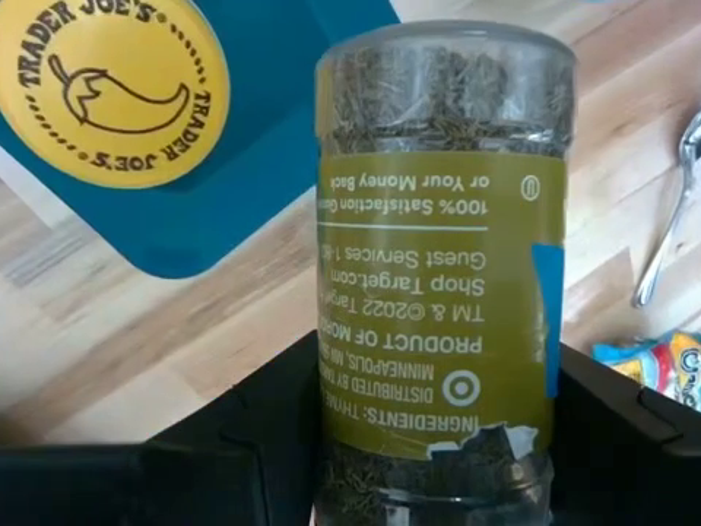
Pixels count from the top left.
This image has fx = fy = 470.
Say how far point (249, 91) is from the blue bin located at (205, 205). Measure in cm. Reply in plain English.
The straight-line distance between point (249, 91) and the blue bin located at (205, 205) is 5.7 centimeters.
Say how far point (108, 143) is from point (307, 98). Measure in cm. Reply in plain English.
The straight-line distance between point (108, 143) and point (307, 98) is 13.1 centimeters.
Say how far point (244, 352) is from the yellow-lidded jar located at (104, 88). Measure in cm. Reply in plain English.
The straight-line distance between point (244, 352) and the yellow-lidded jar located at (104, 88) is 19.2 centimeters.
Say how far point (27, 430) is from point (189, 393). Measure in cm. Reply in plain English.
The straight-line distance between point (27, 430) and point (189, 393) is 7.9 centimeters.
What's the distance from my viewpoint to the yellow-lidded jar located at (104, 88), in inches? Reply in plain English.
The range from the camera to the yellow-lidded jar located at (104, 88) is 4.2 inches.
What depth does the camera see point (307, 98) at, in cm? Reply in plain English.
Point (307, 98) is at a depth of 22.8 centimeters.
